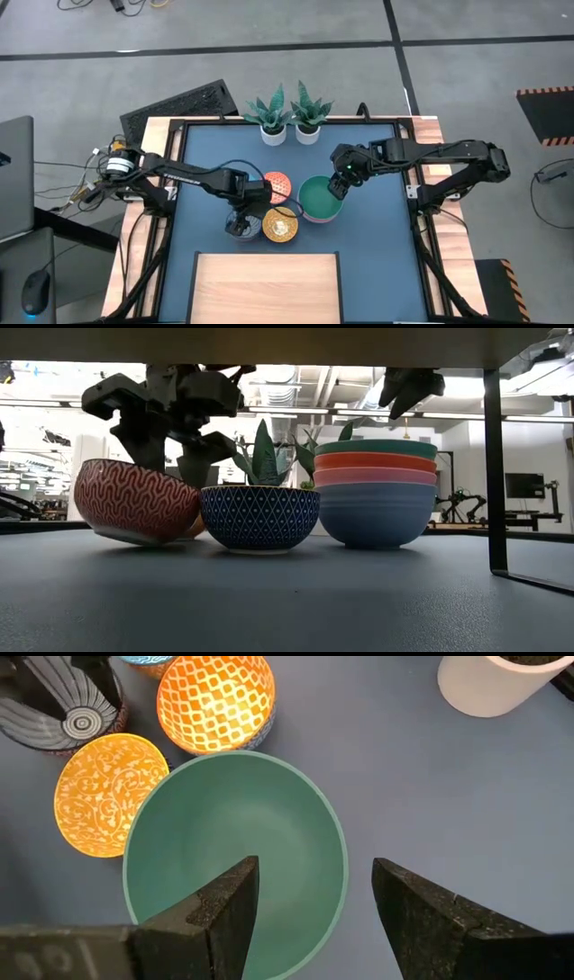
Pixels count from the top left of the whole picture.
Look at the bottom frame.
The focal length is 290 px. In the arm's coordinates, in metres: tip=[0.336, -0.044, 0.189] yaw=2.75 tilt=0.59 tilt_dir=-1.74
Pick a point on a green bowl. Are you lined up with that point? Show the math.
Green bowl: at (232, 844)
Where the gripper would land: (324, 874)
Offset right in the picture ≈ -0.080 m
Offset up in the picture ≈ 0.028 m
Picture right, in the arm's axes = (cos(yaw), sin(yaw)) = (cos(2.75), sin(2.75)) = (-0.924, 0.382)
Picture up, in the arm's axes = (-sin(yaw), cos(yaw)) = (-0.382, -0.924)
Move = offset right · picture right + offset up · picture up = -0.080 · (-0.924, 0.382) + 0.028 · (-0.382, -0.924) = (0.063, -0.056) m
Target = tip + move = (0.336, -0.044) + (0.063, -0.056) = (0.399, -0.100) m
Distance to move = √(0.063² + (-0.056)²) = 0.084 m
Lined up (within 0.02 m)? 0.084 ≥ 0.02, so no
